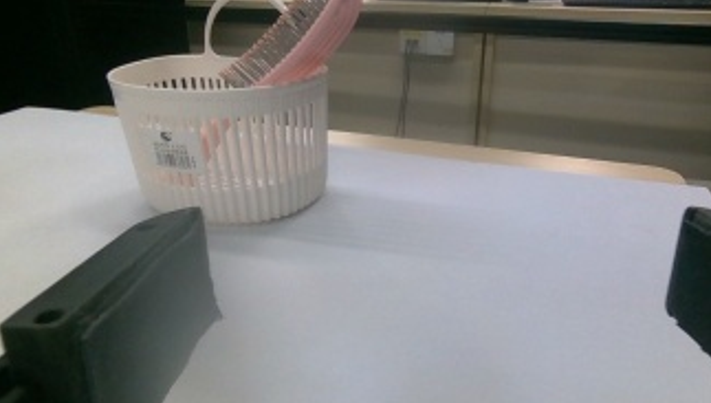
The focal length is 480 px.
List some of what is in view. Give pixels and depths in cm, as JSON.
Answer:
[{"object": "brush", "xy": [296, 20], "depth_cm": 31.4}, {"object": "basket", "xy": [225, 144], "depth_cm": 31.7}]

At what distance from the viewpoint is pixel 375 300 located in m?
0.268

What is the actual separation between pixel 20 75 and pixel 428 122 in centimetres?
124.1

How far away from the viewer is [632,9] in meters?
1.167

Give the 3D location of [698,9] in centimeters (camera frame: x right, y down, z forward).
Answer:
(90.0, -50.2, 116.6)

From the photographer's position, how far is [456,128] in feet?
5.126

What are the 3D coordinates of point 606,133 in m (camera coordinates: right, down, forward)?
(0.752, -0.204, 1.368)

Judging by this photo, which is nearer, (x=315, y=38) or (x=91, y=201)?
(x=315, y=38)

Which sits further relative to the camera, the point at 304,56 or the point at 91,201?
the point at 91,201

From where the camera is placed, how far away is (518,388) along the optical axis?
0.681 ft

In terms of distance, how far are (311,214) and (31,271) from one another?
0.177 metres

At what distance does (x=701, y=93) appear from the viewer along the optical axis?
3.998 feet

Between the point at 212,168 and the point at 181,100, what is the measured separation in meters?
0.048

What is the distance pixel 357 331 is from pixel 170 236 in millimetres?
181

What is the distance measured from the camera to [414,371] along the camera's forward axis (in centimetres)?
22.0

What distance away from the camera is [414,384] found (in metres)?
0.214

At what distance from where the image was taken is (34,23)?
4.822 ft

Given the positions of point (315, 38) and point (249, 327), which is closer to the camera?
point (249, 327)
